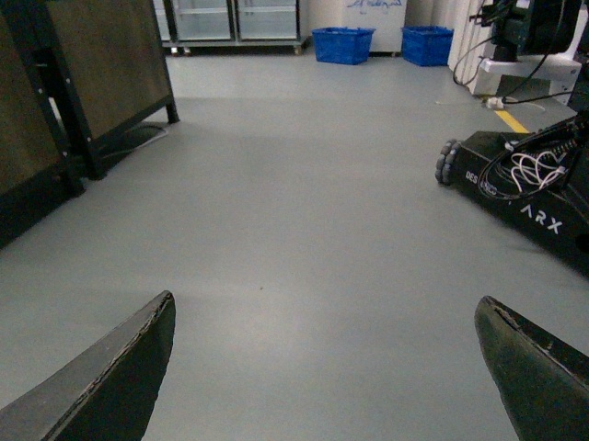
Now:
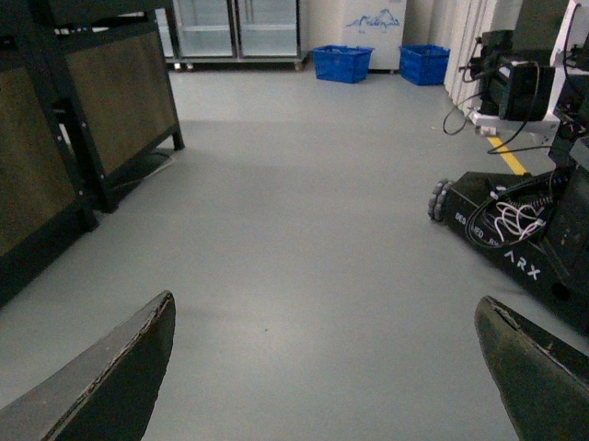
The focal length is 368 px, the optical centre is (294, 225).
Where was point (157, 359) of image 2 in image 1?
on the gripper
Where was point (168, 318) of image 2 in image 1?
on the gripper
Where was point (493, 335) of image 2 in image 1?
on the gripper
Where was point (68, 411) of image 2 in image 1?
on the gripper
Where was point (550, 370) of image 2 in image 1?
on the gripper
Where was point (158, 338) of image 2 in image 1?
on the gripper
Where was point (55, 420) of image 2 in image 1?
on the gripper
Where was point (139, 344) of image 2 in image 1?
on the gripper
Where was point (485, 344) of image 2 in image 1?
on the gripper
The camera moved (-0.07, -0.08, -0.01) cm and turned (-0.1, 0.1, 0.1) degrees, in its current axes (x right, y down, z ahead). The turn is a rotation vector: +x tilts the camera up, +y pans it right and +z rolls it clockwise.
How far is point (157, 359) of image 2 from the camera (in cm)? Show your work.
In image 1: it moves with the camera, so can't triangulate
Depth by eye ≈ 8.7 cm
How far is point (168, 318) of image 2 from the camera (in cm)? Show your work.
In image 1: it moves with the camera, so can't triangulate
Depth by eye ≈ 9.4 cm
